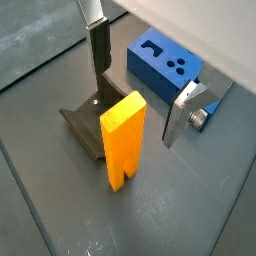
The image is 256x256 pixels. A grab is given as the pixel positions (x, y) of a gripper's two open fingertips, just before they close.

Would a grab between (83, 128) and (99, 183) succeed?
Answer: No

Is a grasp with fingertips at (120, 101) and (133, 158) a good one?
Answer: Yes

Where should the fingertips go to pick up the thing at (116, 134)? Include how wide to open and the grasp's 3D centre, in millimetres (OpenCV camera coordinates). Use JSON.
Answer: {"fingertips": [[103, 152], [149, 121]], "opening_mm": 69, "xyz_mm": [3, 8, 199]}

